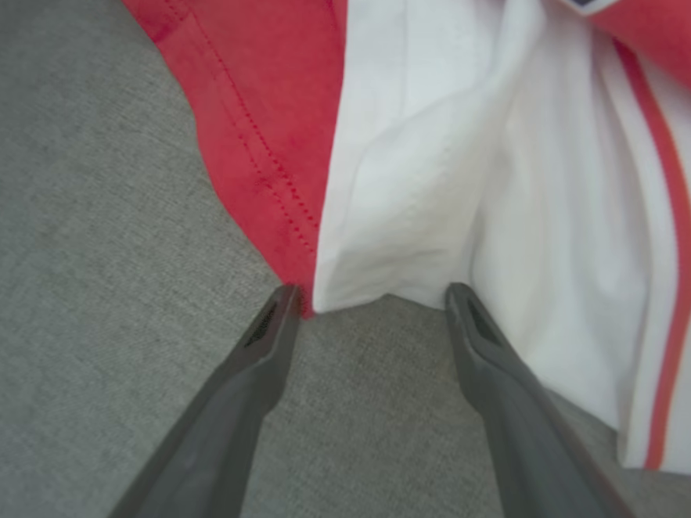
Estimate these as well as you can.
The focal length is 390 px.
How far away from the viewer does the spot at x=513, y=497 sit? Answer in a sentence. In this image, the depth of the spot at x=513, y=497 is roughly 6.4 centimetres.
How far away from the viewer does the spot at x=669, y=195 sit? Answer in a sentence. In this image, the depth of the spot at x=669, y=195 is roughly 6.7 centimetres.
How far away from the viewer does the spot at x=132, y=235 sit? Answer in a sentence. In this image, the depth of the spot at x=132, y=235 is roughly 11.6 centimetres.
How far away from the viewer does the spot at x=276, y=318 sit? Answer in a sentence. In this image, the depth of the spot at x=276, y=318 is roughly 9.3 centimetres.
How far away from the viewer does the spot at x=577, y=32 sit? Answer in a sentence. In this image, the depth of the spot at x=577, y=32 is roughly 7.4 centimetres.
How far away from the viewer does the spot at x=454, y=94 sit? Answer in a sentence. In this image, the depth of the spot at x=454, y=94 is roughly 7.5 centimetres.
